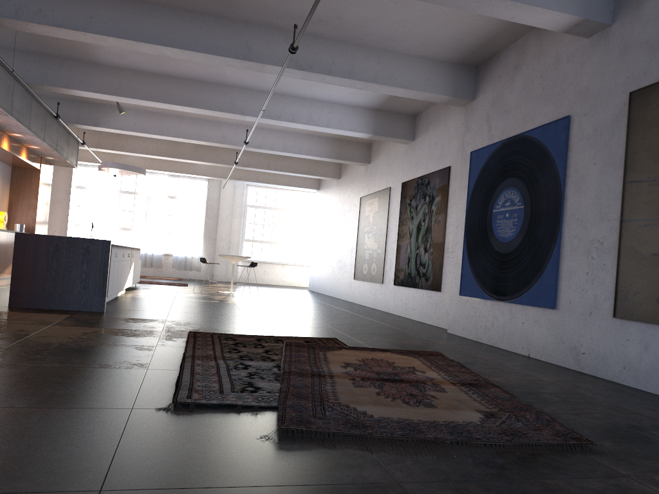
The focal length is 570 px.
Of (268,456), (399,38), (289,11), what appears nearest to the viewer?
(268,456)

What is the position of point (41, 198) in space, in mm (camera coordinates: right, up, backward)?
(-6886, 1346, -12565)

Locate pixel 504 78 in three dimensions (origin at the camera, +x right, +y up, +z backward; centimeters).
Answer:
(201, 242, -763)

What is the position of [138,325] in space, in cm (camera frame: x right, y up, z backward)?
(-245, -75, -646)

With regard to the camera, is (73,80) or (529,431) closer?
(529,431)

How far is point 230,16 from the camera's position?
7363 mm

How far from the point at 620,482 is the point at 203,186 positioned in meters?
20.2

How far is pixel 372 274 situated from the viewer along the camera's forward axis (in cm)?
1307

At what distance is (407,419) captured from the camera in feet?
10.4

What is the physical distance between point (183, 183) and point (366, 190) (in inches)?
376

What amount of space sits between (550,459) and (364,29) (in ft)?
20.3

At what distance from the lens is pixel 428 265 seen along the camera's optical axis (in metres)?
10.1

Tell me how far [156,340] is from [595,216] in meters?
4.47

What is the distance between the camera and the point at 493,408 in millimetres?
3596

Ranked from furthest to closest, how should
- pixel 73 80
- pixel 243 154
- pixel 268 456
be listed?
pixel 243 154 → pixel 73 80 → pixel 268 456

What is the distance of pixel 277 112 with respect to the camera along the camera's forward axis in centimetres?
1052

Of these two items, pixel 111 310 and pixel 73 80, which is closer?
pixel 111 310

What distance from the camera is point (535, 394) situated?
170 inches

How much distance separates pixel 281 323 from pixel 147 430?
5336 millimetres

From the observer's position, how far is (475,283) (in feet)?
25.9

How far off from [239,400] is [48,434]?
41.2 inches

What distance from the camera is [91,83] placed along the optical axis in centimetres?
966

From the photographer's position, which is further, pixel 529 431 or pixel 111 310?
pixel 111 310
